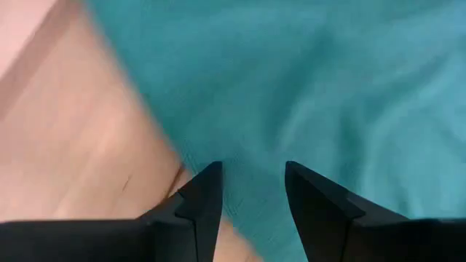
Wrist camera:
How deep is the teal cloth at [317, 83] relative to the fingertips, in the gripper's pointing direction (centimeters)?
3.4 cm
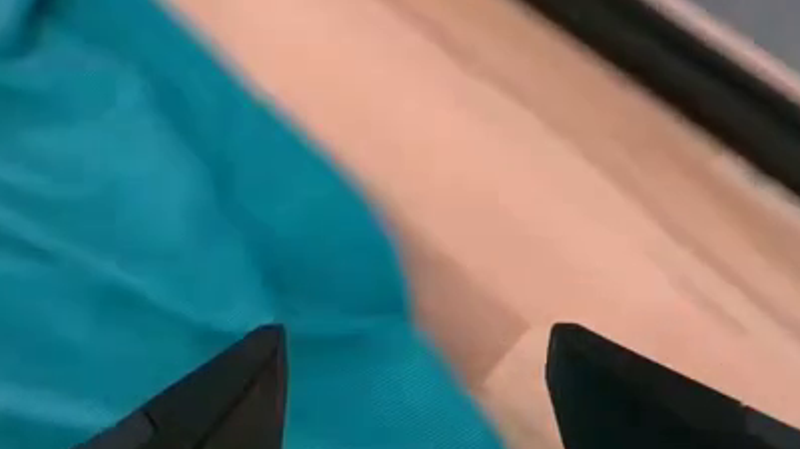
How deep is the teal cloth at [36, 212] relative to the fingertips, in the gripper's pointing direction (centimeters)?
13.7 cm
